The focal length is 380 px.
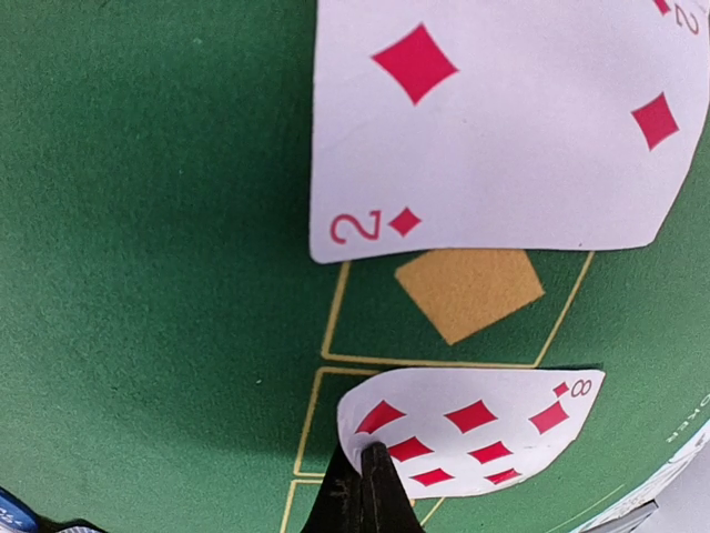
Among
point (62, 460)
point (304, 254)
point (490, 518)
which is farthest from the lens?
point (490, 518)

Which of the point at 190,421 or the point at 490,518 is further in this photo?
the point at 490,518

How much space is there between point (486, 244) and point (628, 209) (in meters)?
0.039

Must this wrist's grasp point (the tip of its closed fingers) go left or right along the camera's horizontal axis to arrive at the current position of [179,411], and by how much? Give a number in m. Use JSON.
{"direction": "left", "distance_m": 0.043}

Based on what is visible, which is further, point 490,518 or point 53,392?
point 490,518

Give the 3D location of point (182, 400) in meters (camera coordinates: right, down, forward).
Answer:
(-0.040, 0.031, 0.076)

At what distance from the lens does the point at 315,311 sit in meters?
0.070

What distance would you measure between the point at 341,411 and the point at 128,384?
0.164ft

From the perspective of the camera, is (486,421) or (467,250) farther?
(486,421)

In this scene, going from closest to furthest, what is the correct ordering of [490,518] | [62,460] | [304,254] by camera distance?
1. [304,254]
2. [62,460]
3. [490,518]

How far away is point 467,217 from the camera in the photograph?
66 mm

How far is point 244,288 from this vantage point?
0.215ft

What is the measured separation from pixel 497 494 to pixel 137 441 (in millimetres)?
127

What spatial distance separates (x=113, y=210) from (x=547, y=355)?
100mm

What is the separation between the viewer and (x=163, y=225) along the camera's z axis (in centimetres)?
5.8

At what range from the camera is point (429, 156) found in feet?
0.198

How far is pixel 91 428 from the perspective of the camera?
0.078 m

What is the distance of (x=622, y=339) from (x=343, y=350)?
0.265 ft

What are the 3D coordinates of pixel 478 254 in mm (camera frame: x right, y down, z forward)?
(23, -2, 68)

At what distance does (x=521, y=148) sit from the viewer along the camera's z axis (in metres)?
0.062

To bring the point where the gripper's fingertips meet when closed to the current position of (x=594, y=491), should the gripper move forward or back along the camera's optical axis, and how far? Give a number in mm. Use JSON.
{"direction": "forward", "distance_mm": 56}

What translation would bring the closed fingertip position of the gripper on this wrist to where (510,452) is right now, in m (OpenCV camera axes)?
(0.047, 0.007, 0.009)

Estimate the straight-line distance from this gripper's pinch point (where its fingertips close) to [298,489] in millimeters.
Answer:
24

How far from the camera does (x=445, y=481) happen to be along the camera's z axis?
4.10 inches

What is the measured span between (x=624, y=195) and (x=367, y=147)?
0.193 feet

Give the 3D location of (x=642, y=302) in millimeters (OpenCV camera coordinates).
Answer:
(79, 11, 84)

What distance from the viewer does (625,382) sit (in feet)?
0.331
